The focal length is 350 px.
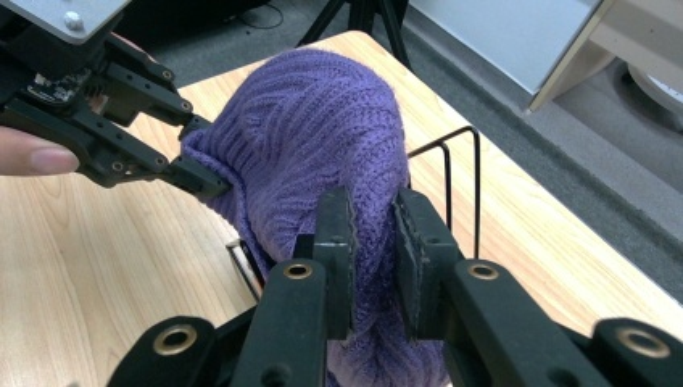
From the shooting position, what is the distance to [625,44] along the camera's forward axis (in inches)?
41.29

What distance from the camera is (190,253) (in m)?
0.342

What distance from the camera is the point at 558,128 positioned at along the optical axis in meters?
1.335

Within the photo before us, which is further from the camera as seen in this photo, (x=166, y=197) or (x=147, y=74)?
(x=166, y=197)

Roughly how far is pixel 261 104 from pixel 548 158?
4.399 ft

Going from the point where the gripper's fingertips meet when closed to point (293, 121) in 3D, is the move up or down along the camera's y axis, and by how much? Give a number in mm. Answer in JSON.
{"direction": "up", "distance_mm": 36}

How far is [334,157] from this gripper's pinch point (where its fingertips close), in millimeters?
25

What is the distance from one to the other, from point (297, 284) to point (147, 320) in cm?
30.3

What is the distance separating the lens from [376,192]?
0.102 meters

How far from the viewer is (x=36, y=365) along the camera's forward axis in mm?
280

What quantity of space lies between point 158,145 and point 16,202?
0.145 m

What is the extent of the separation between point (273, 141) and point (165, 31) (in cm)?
148.9

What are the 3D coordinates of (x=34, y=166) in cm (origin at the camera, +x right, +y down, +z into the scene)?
(-14.6, -1.2, 16.5)

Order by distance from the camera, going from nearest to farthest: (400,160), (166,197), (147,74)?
(400,160)
(147,74)
(166,197)

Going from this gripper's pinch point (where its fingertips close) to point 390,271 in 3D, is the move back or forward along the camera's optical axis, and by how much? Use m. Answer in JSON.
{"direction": "back", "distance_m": 0.017}

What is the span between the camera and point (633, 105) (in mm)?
1443

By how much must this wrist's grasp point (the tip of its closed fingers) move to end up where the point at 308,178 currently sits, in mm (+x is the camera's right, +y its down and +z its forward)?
(-22, -13, 27)

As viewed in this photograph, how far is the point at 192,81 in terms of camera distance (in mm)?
1343

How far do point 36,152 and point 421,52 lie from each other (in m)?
1.583

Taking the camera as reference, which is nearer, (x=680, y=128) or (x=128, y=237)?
(x=128, y=237)

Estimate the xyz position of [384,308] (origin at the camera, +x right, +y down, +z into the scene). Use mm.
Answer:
(12, 31, 95)

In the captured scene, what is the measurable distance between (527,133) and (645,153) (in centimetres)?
43.8

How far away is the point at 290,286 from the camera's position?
6.5 centimetres

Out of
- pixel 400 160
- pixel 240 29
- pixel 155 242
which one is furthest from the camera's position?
pixel 240 29

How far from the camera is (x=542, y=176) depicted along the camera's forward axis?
1205 millimetres

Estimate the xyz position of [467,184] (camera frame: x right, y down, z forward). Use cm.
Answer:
(15.1, -1.0, 41.5)

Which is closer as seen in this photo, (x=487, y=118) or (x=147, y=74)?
(x=147, y=74)
